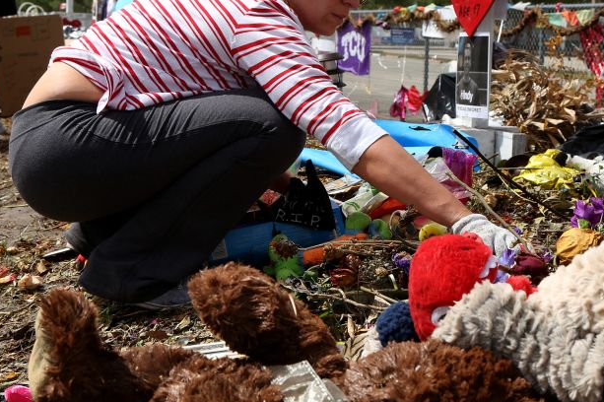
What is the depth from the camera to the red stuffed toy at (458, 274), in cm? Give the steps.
Opposite edges: (414, 328), (529, 278)
Real span across the line of sight ~ 20.3 cm
Span in pixels = sqrt((529 - 414)**2 + (328 - 278)**2) = 125 px
Focal length ~ 730 px
Distance = focal length * real span / span in pixels = 730 * 20.3 / 125 = 118.6 cm
